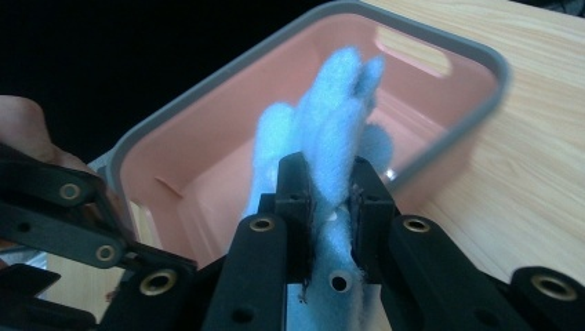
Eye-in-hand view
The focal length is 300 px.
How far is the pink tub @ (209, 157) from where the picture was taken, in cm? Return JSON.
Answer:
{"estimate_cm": 31.8}
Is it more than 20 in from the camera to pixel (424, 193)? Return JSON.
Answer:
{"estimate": false}
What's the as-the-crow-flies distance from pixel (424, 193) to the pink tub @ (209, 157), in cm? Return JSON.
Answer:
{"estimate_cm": 21.1}
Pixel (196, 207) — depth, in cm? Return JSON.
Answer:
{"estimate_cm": 30.3}
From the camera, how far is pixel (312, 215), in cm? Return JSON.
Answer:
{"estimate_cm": 8.1}
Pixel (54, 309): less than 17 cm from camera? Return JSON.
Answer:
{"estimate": true}
